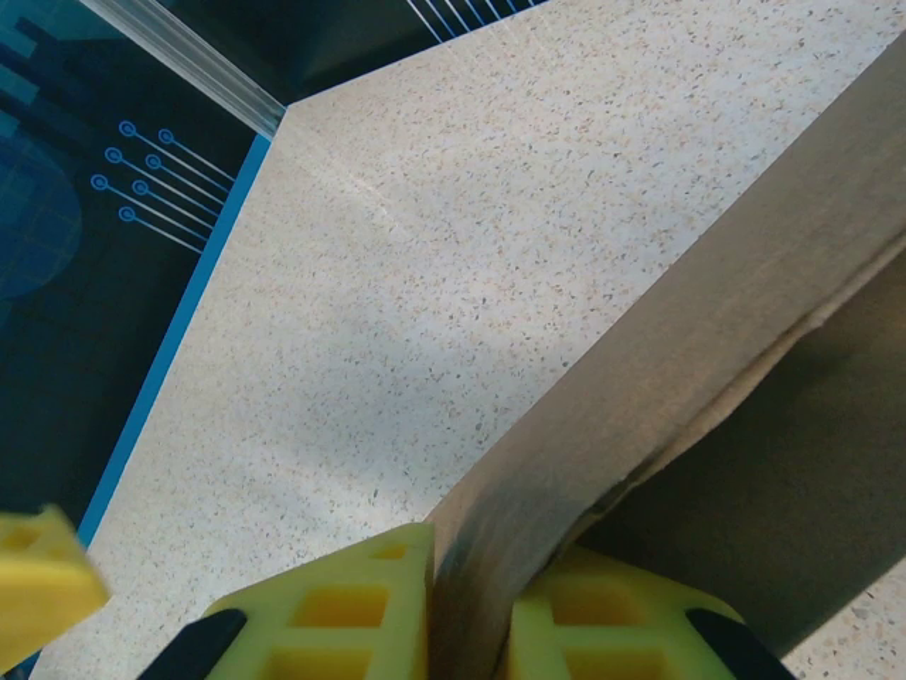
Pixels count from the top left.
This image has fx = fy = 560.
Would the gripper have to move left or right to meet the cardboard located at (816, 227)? Right
